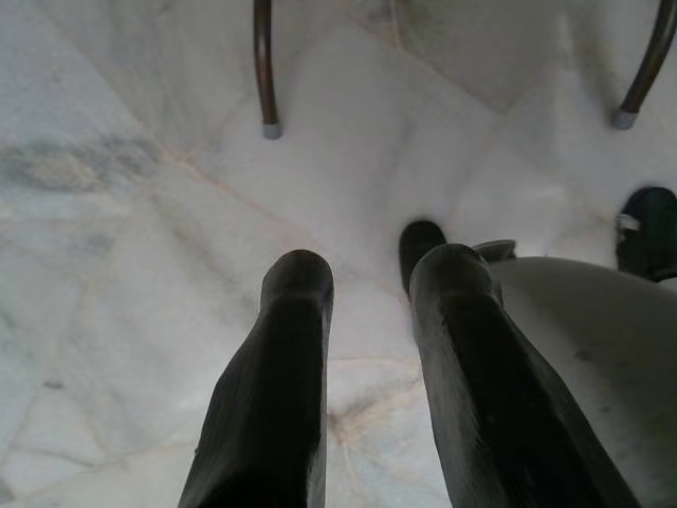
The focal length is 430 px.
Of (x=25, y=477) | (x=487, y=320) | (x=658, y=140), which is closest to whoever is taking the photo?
(x=487, y=320)

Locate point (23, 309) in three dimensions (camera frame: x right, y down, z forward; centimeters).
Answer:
(-48.3, 8.3, 66.5)

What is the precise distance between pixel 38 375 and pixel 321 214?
0.507 m

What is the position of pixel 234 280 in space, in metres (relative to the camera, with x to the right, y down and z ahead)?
(-0.155, 0.037, 0.625)

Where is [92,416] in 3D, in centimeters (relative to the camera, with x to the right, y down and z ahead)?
(-38.8, 25.0, 68.0)

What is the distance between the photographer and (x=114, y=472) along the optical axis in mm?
691

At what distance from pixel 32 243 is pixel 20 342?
0.512 feet

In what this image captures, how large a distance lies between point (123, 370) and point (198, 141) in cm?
36.1

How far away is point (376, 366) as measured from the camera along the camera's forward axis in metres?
0.628

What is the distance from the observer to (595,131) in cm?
56.6

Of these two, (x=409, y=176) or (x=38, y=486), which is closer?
(x=409, y=176)

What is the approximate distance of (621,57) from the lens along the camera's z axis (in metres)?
0.554

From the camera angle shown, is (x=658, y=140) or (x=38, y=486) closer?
(x=658, y=140)

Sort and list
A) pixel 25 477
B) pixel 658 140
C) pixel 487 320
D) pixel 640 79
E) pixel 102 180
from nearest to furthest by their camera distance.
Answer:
pixel 487 320 < pixel 640 79 < pixel 658 140 < pixel 102 180 < pixel 25 477

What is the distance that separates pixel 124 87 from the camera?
0.603m

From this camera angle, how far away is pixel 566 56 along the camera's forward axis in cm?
55.8

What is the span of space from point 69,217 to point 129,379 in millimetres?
255

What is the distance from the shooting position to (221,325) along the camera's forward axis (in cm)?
63.7

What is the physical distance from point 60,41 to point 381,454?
73.8 cm

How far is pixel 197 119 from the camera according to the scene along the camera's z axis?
1.961ft

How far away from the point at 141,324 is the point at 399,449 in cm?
42.1

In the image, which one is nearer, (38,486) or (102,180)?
(102,180)

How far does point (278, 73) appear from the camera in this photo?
581 mm
